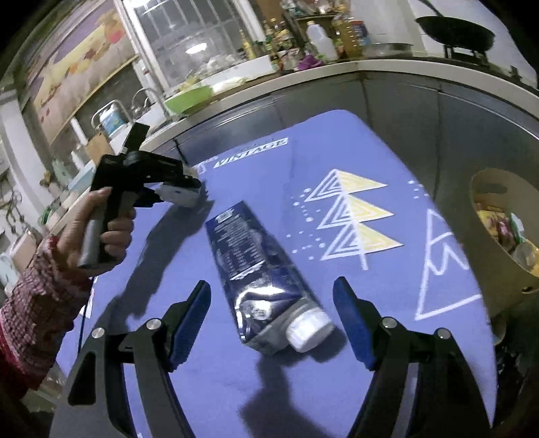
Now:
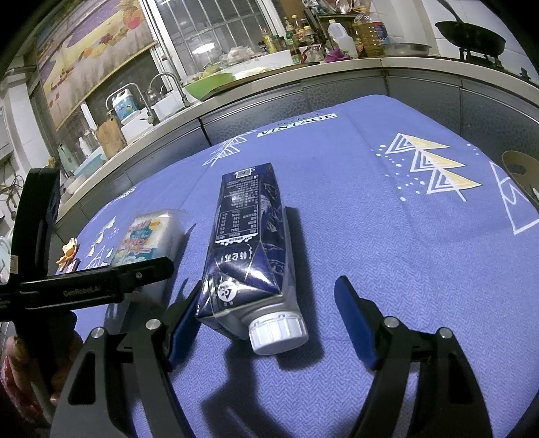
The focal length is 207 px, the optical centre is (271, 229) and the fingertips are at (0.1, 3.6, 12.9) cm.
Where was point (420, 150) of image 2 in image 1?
[345, 195]
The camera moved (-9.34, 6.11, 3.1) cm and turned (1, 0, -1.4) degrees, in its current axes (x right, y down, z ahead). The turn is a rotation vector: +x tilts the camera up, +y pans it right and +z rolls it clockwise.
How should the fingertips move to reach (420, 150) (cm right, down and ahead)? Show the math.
Same point in image 1: (345, 195)
Lens distortion: too large to triangulate
Estimated depth ~ 18.3 cm
Right of the camera ~ 17.5 cm
Down from the camera ~ -9.3 cm
Offset = (right, down, depth) - fingertips = (17.5, -9.3, 18.3) - (0.1, 3.6, 12.9) = (17.4, -12.9, 5.4) cm
Between the fingers? no
